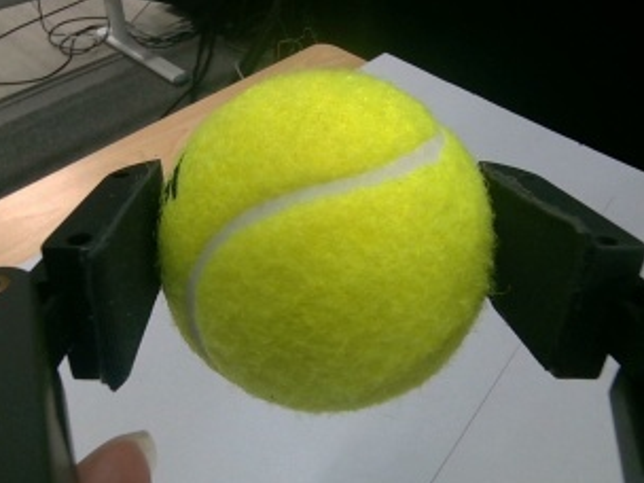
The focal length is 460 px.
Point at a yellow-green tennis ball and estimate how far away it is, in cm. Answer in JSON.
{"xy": [327, 238], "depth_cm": 7.7}
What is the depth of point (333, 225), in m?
0.077
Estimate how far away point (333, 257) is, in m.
0.077
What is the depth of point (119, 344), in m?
0.083
